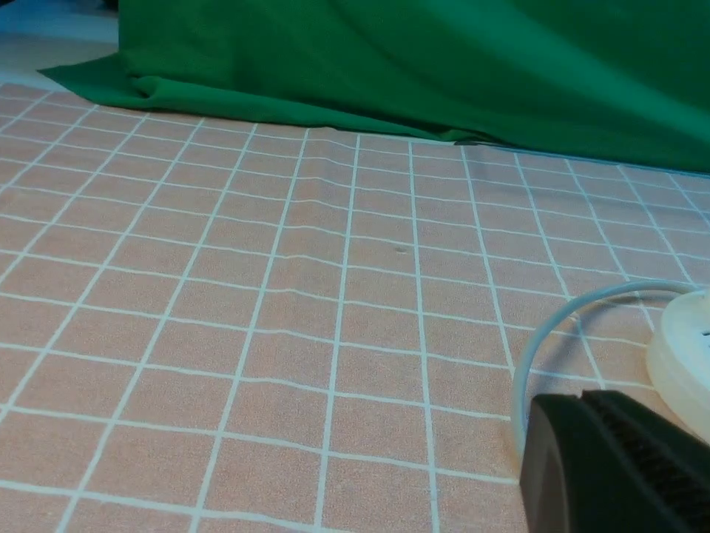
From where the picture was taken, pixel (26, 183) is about 491mm away.
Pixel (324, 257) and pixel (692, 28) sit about 399mm from each other.
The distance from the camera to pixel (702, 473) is 96mm.
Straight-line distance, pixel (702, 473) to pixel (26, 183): 500mm.
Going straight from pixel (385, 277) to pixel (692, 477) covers 348mm.
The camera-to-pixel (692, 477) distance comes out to 95mm.
